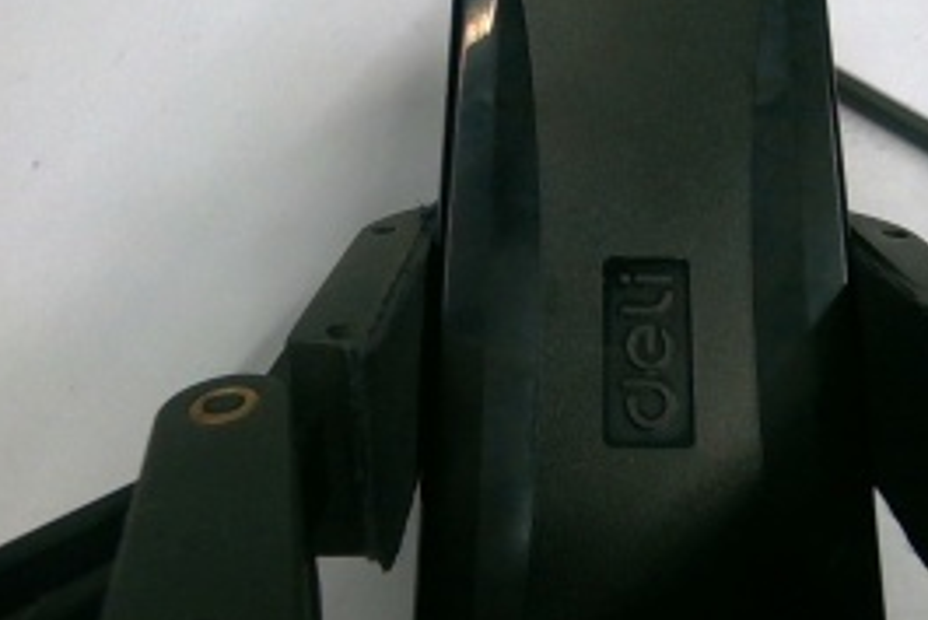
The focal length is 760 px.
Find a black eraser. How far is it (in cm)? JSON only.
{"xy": [635, 271], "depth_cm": 7.9}
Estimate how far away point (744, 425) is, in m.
0.075
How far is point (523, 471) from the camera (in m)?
0.073
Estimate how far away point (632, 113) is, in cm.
8.3
